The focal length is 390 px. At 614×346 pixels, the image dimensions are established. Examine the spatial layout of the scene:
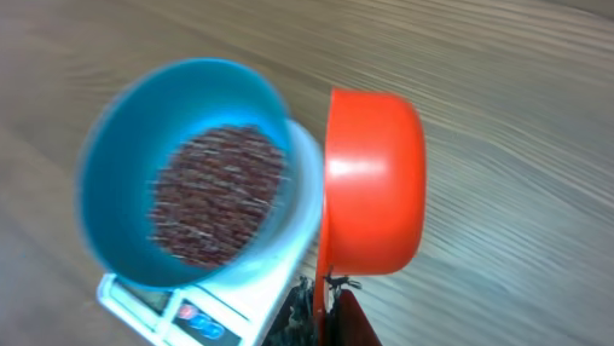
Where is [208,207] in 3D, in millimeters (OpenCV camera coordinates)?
(-79, 28, 326)

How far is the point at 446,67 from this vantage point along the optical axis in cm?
35.1

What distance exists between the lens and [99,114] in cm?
45.6

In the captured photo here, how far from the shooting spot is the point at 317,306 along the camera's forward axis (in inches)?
3.17

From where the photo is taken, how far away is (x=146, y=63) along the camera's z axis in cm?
45.9

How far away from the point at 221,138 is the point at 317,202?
10.0cm

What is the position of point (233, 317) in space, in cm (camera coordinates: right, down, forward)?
(-5.8, 11.5, 31.9)

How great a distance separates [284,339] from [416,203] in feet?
0.19

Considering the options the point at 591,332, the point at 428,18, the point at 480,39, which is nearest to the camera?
the point at 591,332

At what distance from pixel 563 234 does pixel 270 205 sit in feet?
0.74

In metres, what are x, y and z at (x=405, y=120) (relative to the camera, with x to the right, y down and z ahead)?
(0.029, -0.016, 0.115)

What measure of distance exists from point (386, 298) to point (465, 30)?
0.827 feet

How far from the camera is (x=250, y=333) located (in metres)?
0.31

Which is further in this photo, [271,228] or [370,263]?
[271,228]

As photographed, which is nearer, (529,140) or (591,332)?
(591,332)

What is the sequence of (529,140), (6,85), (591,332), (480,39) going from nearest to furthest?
(591,332)
(529,140)
(480,39)
(6,85)

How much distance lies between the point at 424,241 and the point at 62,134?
415mm

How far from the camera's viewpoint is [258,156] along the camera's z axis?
32.6cm

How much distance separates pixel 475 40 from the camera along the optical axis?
0.35 meters

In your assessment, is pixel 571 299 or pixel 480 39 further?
pixel 480 39

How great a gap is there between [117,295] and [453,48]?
37.9 cm

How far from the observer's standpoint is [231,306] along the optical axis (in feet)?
1.06

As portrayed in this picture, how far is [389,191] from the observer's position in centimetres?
10.7
